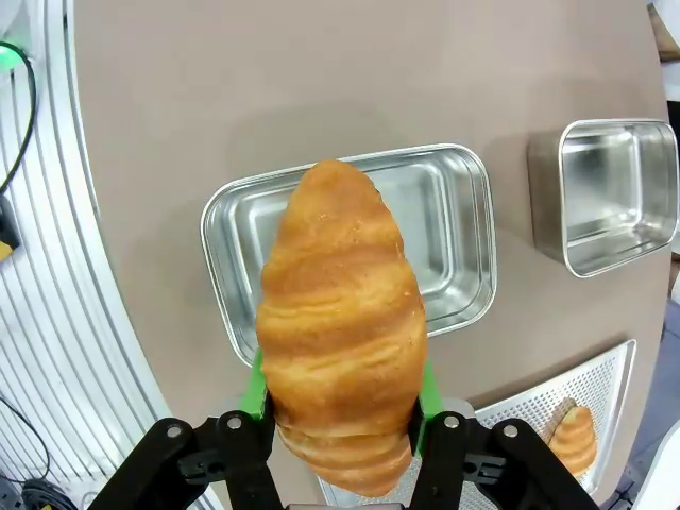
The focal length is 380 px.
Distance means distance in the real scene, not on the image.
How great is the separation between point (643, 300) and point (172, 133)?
1.738ft

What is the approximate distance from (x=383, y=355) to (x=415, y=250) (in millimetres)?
200

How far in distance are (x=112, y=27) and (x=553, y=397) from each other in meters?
0.56

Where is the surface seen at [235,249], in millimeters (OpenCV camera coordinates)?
(-75, -9, 266)

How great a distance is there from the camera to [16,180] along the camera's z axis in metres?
0.34

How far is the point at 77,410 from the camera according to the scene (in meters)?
0.43

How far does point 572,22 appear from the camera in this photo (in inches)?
10.75

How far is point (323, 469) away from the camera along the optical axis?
12.0 cm

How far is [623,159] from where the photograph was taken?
315 mm

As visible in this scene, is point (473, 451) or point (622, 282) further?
point (622, 282)

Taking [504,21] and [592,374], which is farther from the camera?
[592,374]

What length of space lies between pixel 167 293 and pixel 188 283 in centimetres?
2.0

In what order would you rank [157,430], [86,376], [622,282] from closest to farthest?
[157,430], [622,282], [86,376]

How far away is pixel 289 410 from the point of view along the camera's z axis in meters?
0.11

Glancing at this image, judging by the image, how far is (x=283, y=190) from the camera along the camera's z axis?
260 mm

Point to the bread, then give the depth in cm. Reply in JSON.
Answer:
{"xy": [340, 319], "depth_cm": 10.6}

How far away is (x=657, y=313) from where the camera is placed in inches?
15.12

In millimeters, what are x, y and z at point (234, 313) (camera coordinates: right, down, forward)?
(-70, 34, 245)
